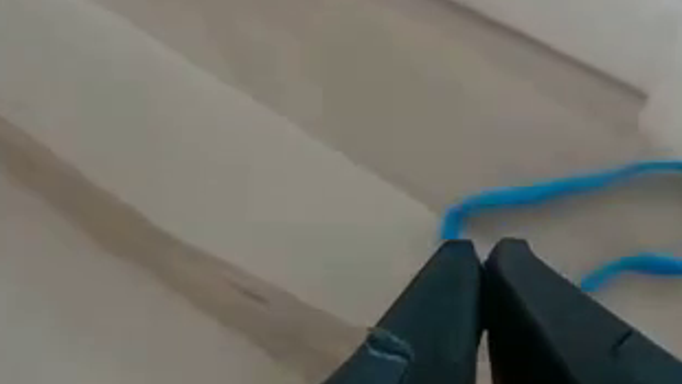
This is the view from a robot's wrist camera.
Operator: Could you estimate how far point 334,290 is from the camera?
Robot: Roughly 189mm.
Operator: Could you estimate how far point 435,75 is from the camera?
Robot: Roughly 197mm.
Operator: Could you estimate how far point 505,163 is from the camera?
Robot: Roughly 187mm.
Operator: Could you estimate how far point 336,273 is from the camera?
Robot: Roughly 190mm.
Operator: Could you estimate how far point 253,132 is from the camera?
Robot: Roughly 205mm.
Operator: Could you estimate how far point 658,91 is from the camera?
Robot: Roughly 182mm.
